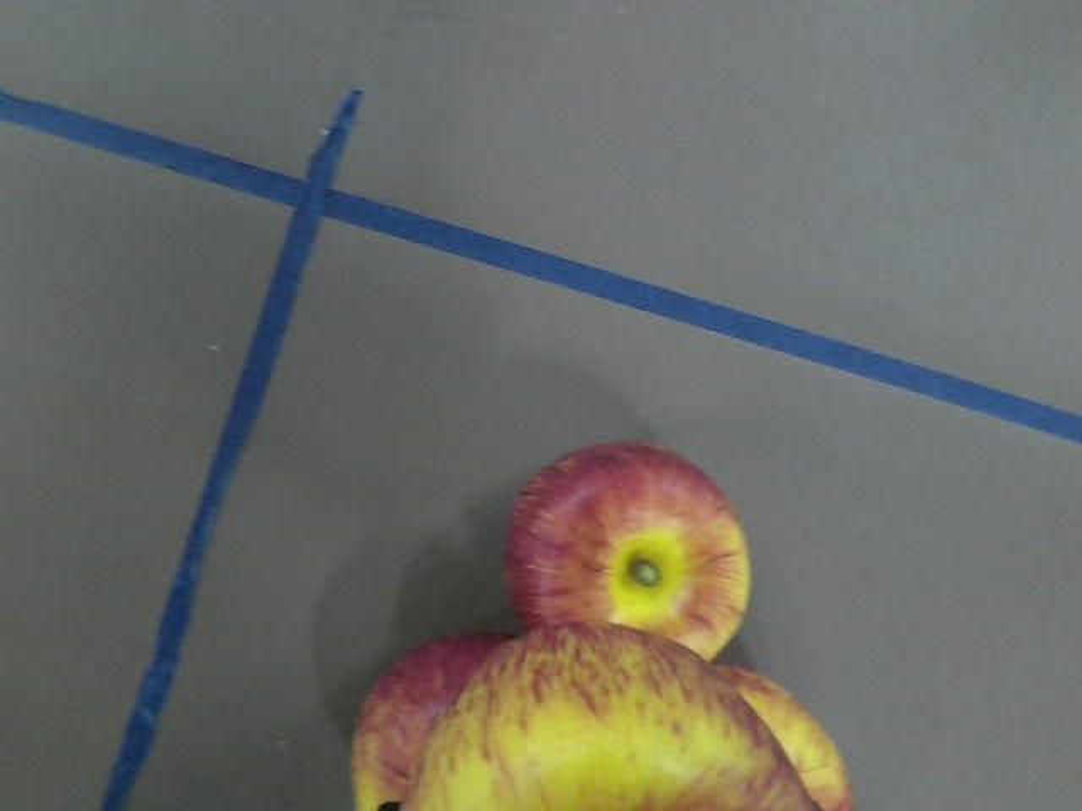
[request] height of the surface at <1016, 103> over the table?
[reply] 0.00 meters.
